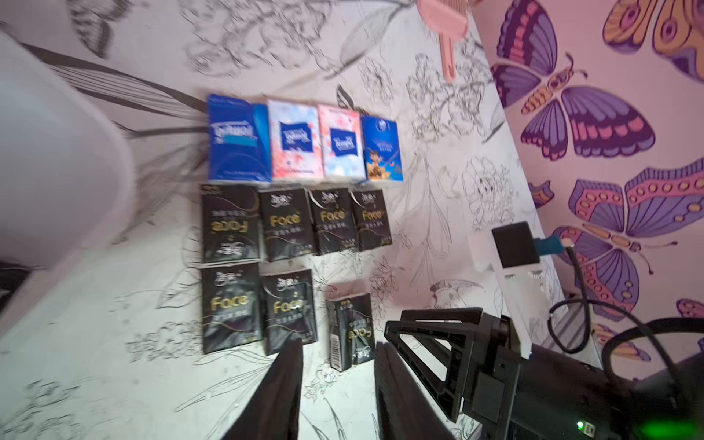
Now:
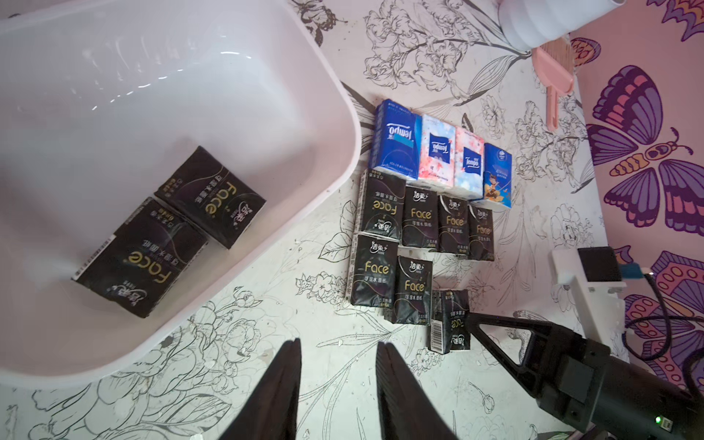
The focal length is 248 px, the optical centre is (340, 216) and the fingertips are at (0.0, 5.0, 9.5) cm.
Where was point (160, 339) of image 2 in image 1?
out of view
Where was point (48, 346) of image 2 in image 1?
out of view
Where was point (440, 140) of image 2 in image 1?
[296, 128]
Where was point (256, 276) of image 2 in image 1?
[62, 360]
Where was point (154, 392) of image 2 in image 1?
out of view
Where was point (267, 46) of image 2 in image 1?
out of view
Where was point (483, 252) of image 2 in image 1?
[377, 238]
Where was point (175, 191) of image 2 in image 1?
out of view
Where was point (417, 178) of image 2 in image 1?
[271, 180]
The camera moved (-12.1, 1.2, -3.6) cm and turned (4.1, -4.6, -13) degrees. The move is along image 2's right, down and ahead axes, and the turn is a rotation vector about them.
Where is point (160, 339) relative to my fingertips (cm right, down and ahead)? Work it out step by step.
In image 1: out of view, so can't triangulate
Estimated depth: about 13.2 cm
Right of the camera: about -9.6 cm
Down from the camera: about 6.2 cm
From the fingertips = (right, down, depth) - fingertips = (-9.6, 6.2, 13.2) - (0.0, 5.0, 9.5) = (-9.6, 1.2, 3.7) cm
If I closed now, would that point be between the fingertips? no
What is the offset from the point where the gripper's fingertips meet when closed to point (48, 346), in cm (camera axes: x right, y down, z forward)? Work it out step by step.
In image 1: out of view, so can't triangulate
Estimated depth: about 14.4 cm
Right of the camera: about -17.1 cm
Down from the camera: about 7.2 cm
From the fingertips = (right, down, depth) - fingertips = (-17.1, 7.2, 14.4) - (0.0, 5.0, 9.5) = (-17.1, 2.2, 4.9) cm
If I closed now, would that point be between the fingertips? no
